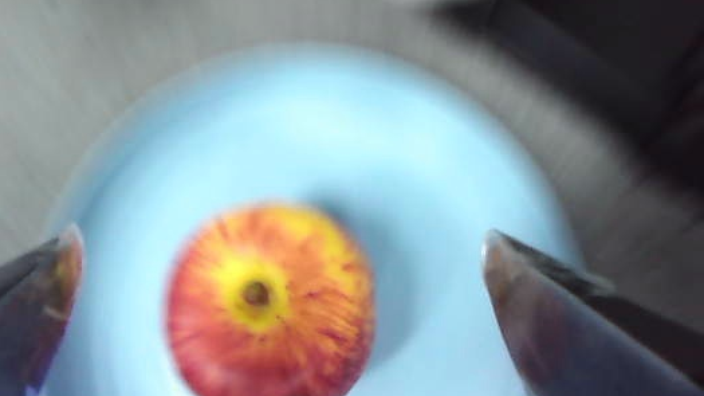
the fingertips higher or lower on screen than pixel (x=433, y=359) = higher
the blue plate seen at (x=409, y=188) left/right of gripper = right
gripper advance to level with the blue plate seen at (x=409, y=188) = 10.8 centimeters
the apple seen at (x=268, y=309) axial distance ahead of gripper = 2.9 centimeters
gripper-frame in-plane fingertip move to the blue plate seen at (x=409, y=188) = right by 5.2 centimeters; down by 4.0 centimeters
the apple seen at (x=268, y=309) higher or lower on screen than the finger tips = lower
